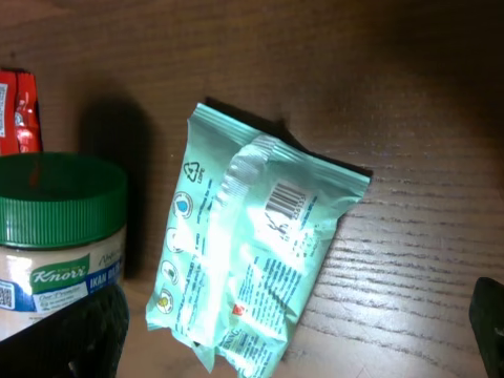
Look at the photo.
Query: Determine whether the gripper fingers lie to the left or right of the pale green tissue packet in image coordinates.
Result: right
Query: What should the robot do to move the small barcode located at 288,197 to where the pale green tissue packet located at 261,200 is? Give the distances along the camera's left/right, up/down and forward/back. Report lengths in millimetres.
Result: 11 to the left, 1 down, 2 forward
